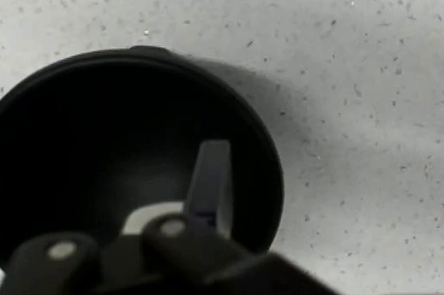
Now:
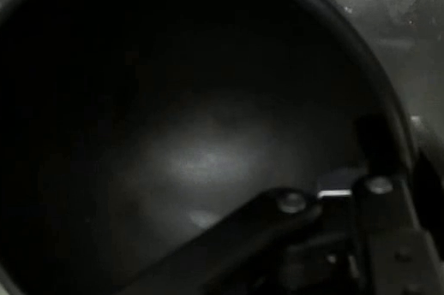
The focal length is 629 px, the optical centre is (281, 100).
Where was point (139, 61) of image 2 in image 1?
out of view
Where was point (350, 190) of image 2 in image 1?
on the gripper
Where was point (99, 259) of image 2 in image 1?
out of view
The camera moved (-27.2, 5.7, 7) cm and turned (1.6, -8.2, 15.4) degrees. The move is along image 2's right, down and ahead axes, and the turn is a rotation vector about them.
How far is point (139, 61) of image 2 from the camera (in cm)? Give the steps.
In image 1: out of view, so can't triangulate
Depth by eye ≈ 20.6 cm
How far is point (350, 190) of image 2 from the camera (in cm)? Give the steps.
In image 1: it moves with the camera, so can't triangulate
Depth by eye ≈ 13.5 cm
